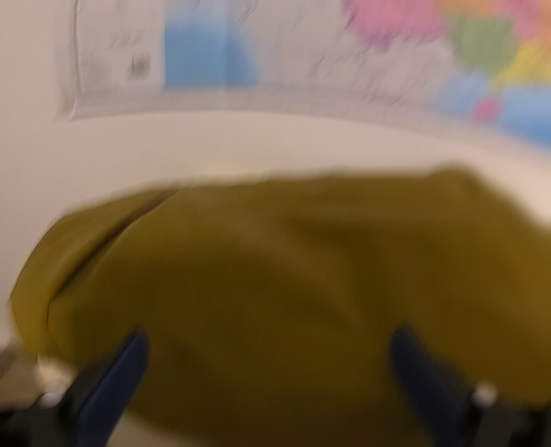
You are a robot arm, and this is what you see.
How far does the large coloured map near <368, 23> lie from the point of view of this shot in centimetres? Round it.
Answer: 26 centimeters.
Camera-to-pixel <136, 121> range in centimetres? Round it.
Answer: 32 centimeters.
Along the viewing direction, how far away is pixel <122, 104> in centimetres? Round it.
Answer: 31 centimeters.
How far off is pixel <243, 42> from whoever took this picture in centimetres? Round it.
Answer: 28 centimeters.
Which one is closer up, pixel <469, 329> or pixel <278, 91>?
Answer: Pixel <469, 329>.
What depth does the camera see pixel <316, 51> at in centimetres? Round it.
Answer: 28 centimeters.
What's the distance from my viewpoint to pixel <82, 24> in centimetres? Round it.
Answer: 27 centimeters.
